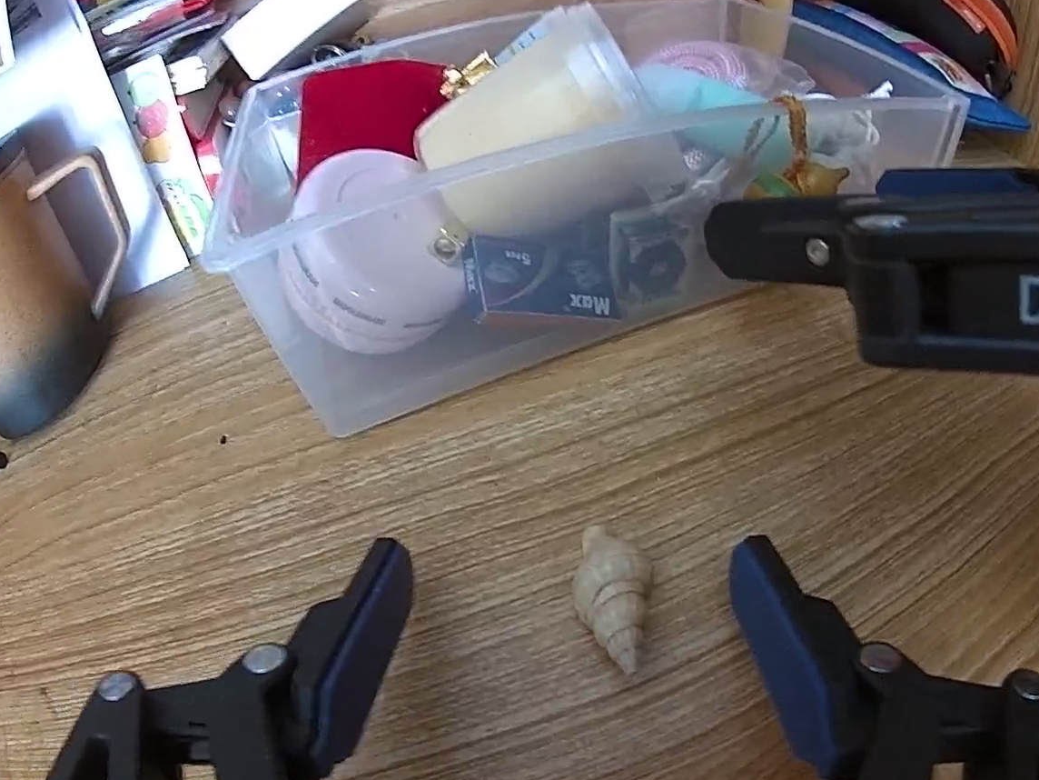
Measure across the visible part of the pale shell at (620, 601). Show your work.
Physical span ≈ 1.7 cm
Opposite edges: (571, 593), (648, 606)
Span in the image = √((648 - 571)² + (606 - 593)²) = 78 px
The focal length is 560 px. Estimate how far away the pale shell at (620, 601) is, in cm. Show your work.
Depth = focal length · physical span / span in the image = 560 · 1.7 / 78 = 12.2 cm
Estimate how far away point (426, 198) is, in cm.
11.4
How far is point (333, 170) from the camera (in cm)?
14.3
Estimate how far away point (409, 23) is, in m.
0.287
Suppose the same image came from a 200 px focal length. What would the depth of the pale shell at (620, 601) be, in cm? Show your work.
Depth = focal length · physical span / span in the image = 200 · 1.7 / 78 = 4.4 cm
